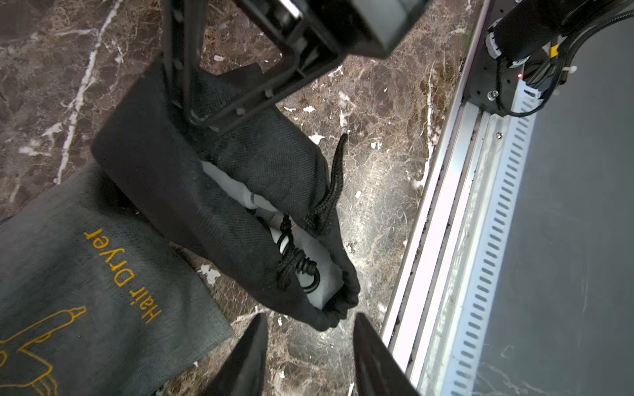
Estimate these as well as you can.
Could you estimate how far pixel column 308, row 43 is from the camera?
around 79 mm
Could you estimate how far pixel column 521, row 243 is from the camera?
around 302 mm
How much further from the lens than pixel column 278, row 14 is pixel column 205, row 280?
around 162 mm
